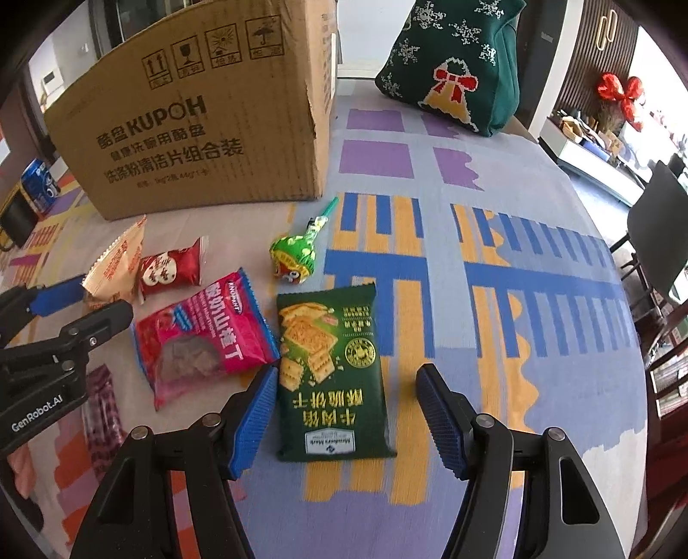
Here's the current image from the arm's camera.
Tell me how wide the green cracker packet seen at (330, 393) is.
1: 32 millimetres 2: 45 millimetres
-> 2
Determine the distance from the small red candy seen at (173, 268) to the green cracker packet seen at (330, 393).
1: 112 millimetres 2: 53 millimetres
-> 1
